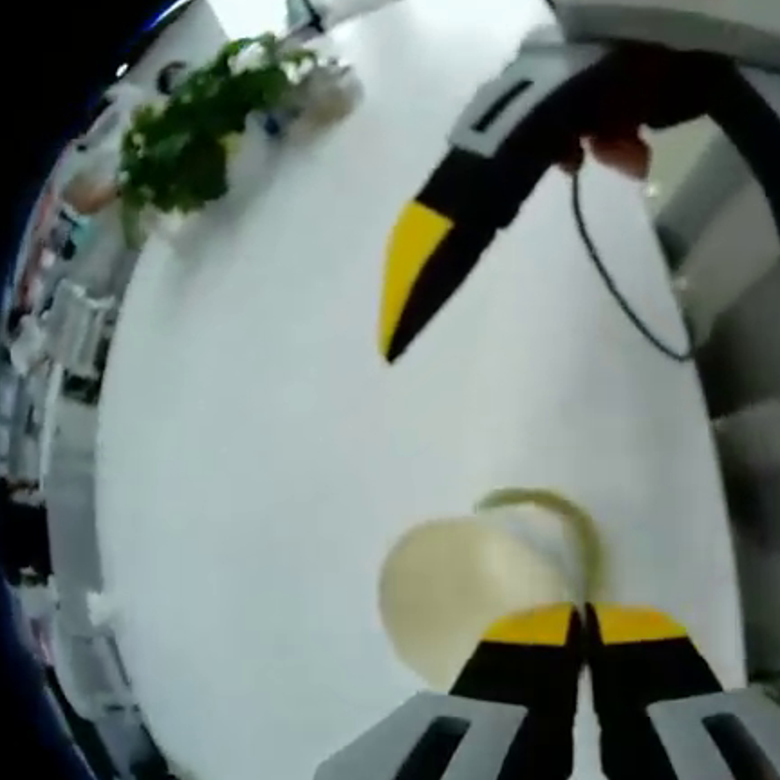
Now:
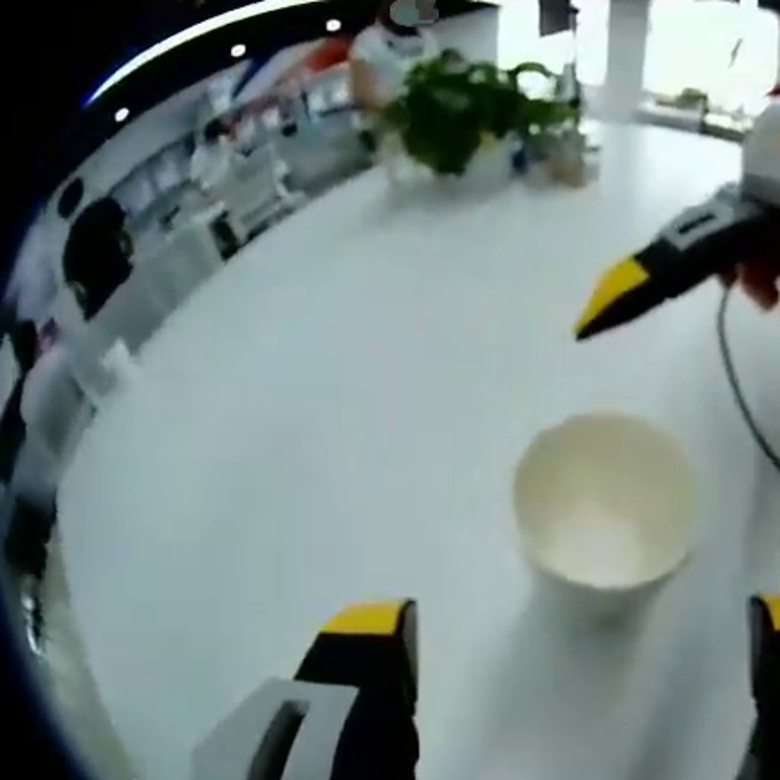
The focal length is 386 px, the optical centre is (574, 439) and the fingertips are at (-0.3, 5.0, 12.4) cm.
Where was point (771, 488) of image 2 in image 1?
[675, 386]
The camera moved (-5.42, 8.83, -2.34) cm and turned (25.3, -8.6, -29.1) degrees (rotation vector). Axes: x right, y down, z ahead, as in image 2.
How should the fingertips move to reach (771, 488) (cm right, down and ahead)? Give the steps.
Match in image 1: (675, 386)
Lens distortion: large, but it has little effect on this depth
Without the rotation = (675, 386) rotated by (-25.3, 8.6, 29.1) degrees = (717, 636)
Parallax in y = 636 − 488 = 148 px
Pixels from centre = 636 − 439 = 197 px
Depth = (focal length × move down − pixels from centre × move ahead) ÷ parallax = (386 × 8.83 − 197 × (-2.34)) ÷ 148 = (3408.38 − (-460.98)) ÷ 148 = 3869.36 ÷ 148 = 26.1 cm
Right of the camera ≈ 14.8 cm
Down from the camera ≈ 3.7 cm
From the fingertips = (right, down, depth) − fingertips = (14.8, 3.7, 26.1) − (-0.3, 5.0, 12.4) = (15.1, -1.3, 13.7) cm
Would the fingertips close on that exact spot? no
